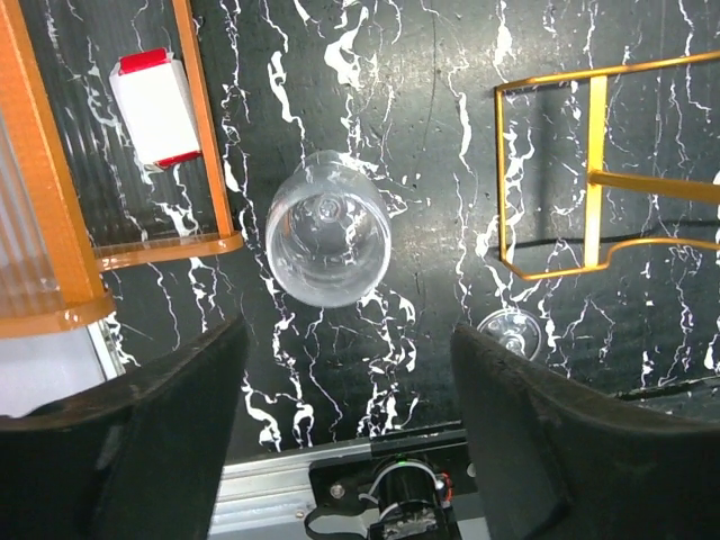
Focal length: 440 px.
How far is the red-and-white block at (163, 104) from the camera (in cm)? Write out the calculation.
Physical span ≈ 5.4 cm
Edges: (124, 118), (190, 96)
Apparent span = √((190 − 124)² + (118 − 96)²) = 70 px
Depth = focal length × physical span / apparent span = 440 × 5.4 / 70 = 33.9 cm
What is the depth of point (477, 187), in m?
0.376
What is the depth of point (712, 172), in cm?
37.8
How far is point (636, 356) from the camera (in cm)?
43.5
